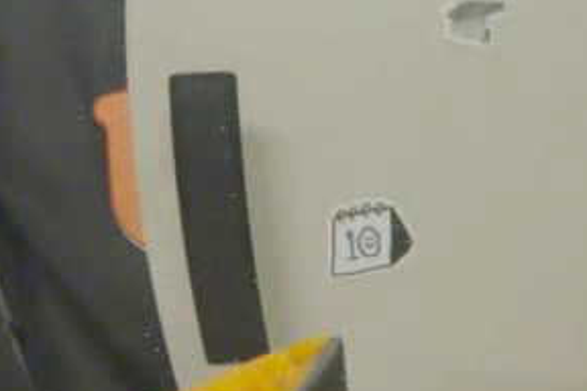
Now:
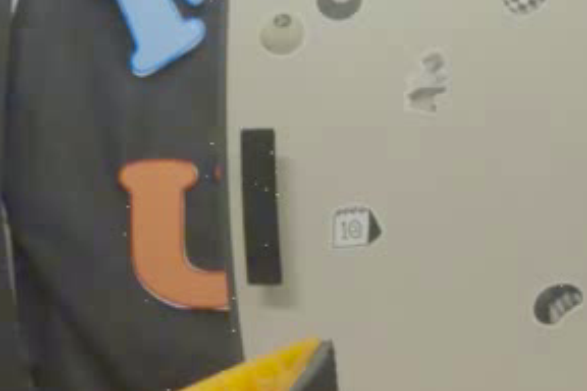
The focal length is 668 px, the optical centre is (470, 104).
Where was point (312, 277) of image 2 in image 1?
[302, 239]
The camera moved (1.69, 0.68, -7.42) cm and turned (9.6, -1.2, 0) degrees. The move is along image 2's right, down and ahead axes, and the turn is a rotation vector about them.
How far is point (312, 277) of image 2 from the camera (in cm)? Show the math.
In image 1: (302, 239)
Lens distortion: too large to triangulate
Estimated depth ≈ 33.9 cm
